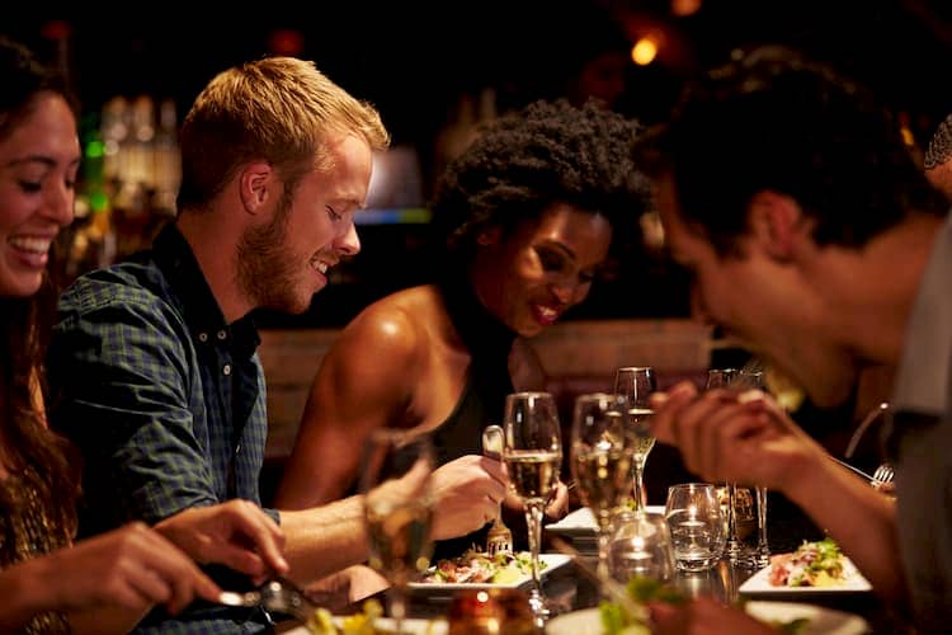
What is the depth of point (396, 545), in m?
1.522
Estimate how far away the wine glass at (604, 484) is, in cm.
197.3
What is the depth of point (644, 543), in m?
1.947
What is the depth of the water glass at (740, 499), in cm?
273.8
